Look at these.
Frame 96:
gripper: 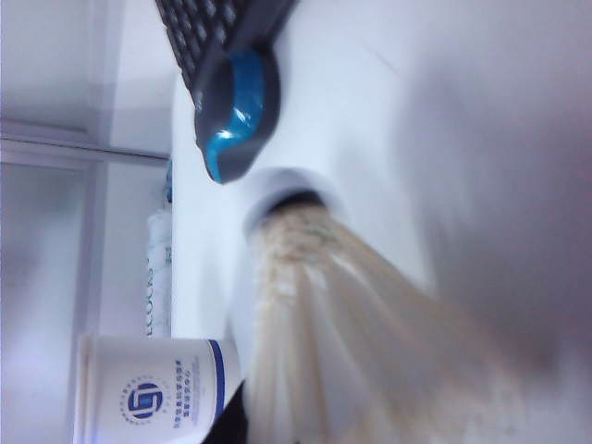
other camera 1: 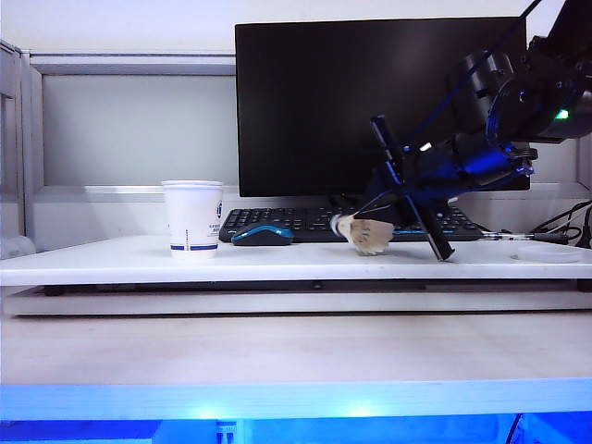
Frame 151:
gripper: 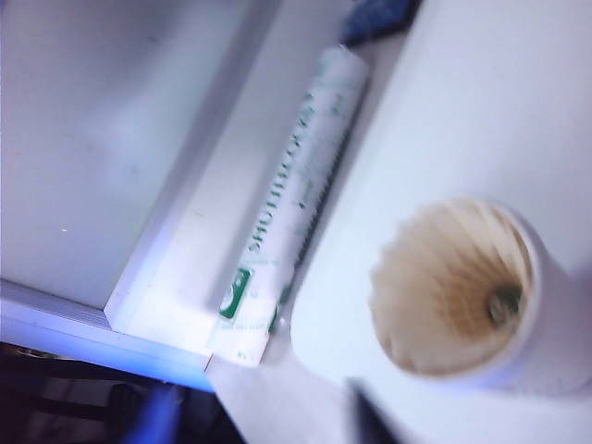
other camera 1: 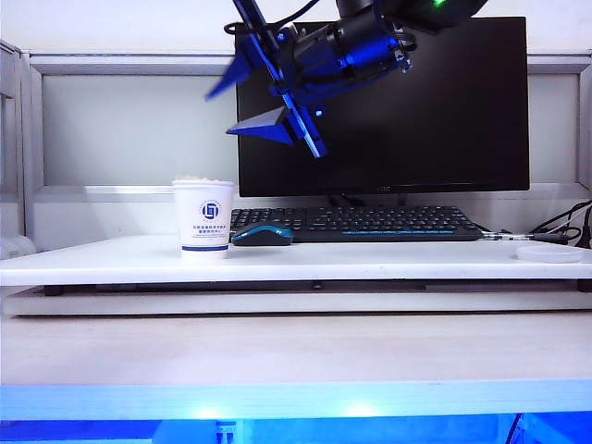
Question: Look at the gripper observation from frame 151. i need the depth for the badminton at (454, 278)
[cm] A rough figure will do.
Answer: 19 cm.

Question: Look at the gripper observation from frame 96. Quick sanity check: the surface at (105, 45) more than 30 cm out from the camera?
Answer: Yes.

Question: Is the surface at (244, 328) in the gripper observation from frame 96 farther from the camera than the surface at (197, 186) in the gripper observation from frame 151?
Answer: No.

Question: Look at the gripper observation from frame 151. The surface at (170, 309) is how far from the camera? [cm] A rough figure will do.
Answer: 56 cm.

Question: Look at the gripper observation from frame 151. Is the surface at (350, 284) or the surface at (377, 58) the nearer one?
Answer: The surface at (350, 284).

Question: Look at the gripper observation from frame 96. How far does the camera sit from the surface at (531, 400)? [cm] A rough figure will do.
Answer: 10 cm.

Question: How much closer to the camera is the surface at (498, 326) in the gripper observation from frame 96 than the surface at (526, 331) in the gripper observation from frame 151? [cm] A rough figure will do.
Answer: 3 cm.

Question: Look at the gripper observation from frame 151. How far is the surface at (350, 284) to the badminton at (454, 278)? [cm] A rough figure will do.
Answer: 16 cm.

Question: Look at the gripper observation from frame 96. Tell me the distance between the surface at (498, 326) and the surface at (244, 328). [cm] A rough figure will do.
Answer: 19 cm.

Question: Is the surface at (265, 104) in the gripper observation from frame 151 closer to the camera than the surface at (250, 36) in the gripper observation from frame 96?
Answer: No.

